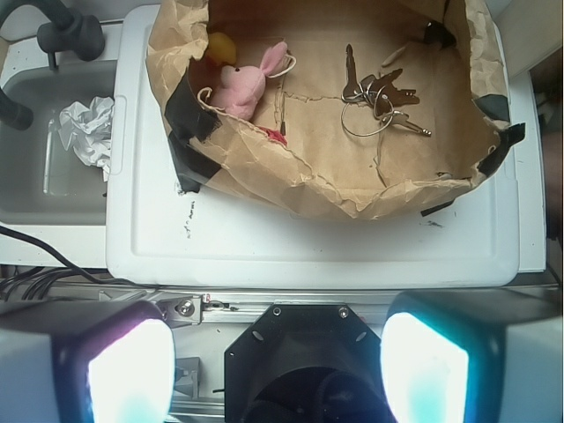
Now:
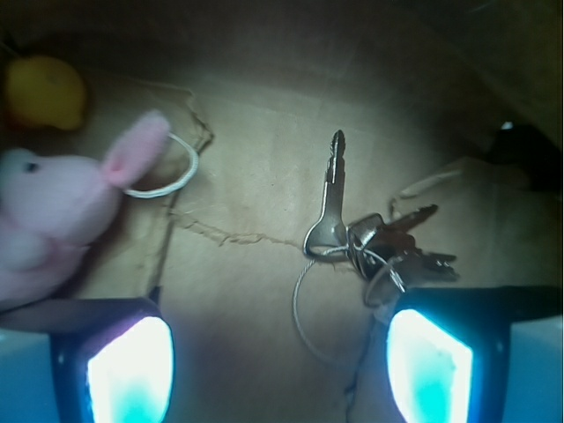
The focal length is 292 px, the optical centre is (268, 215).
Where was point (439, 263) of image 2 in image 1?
[407, 93]
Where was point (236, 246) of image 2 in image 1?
[312, 102]
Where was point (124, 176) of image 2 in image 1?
[269, 69]
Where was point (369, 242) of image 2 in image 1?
[371, 87]
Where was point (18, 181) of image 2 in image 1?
[234, 74]
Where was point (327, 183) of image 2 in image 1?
[347, 68]
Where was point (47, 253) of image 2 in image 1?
[250, 98]
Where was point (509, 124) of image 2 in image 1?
[430, 23]
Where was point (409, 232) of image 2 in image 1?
[391, 83]
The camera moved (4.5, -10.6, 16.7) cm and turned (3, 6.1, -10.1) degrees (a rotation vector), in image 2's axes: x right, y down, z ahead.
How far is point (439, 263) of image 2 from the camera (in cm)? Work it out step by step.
In image 1: (407, 93)
Lens distortion: small
With the camera's turn undone = (407, 93) rotated by (-3, -6.1, 10.1) degrees = (385, 137)
Shift in y = 137 - 263 = -126 px
Pixels from centre = 137 - 215 = -78 px
Depth = (focal length · move down - pixels from centre · move ahead) / shift = (292 · (-10.6) - (-78) · 16.7) / (-126) = (-3095.2 - (-1302.6)) / (-126) = -1792.6 / (-126) = 14.2 cm
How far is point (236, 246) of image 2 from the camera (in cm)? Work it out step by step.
In image 1: (312, 102)
Lens distortion: small
With the camera's turn undone = (312, 102) rotated by (-3, -6.1, 10.1) degrees = (297, 127)
Shift in y = 127 - 246 = -119 px
Pixels from centre = 127 - 215 = -88 px
Depth = (focal length · move down - pixels from centre · move ahead) / shift = (292 · (-10.6) - (-88) · 16.7) / (-119) = (-3095.2 - (-1469.6)) / (-119) = -1625.6 / (-119) = 13.7 cm
